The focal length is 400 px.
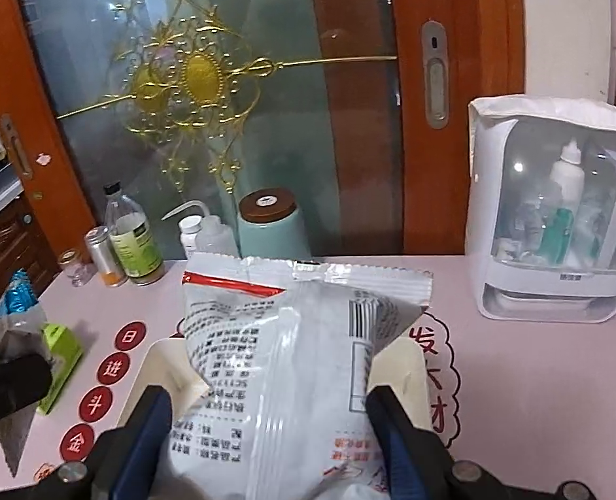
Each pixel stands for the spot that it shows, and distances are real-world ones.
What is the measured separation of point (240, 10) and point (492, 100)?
37.1 cm

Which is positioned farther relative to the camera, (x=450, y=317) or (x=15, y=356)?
(x=450, y=317)

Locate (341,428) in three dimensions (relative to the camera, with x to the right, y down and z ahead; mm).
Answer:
(8, 39, 81)

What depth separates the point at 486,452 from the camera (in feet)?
1.22

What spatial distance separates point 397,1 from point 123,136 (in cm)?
51.5

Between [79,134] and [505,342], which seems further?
[79,134]

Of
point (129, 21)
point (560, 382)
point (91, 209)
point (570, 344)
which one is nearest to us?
point (560, 382)

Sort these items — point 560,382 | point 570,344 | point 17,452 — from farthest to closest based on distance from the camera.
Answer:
point 570,344, point 560,382, point 17,452

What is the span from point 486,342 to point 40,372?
1.712ft

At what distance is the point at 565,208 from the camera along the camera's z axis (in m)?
0.43

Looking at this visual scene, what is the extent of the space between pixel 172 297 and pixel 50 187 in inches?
14.82

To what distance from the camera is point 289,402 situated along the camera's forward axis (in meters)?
0.08

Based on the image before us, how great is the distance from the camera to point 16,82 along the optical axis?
56.2cm

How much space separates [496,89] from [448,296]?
31.9cm

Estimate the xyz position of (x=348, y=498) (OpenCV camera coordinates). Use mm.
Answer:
(11, 58, 80)

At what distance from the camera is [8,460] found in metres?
0.11

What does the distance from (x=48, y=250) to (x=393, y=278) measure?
6.083 feet

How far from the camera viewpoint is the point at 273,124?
61.9cm

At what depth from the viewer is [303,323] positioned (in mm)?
97

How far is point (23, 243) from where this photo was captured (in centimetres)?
139.4

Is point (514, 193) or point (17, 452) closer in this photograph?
point (17, 452)

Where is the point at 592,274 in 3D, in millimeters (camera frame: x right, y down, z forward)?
(375, 22, 428)

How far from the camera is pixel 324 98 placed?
1.938 ft
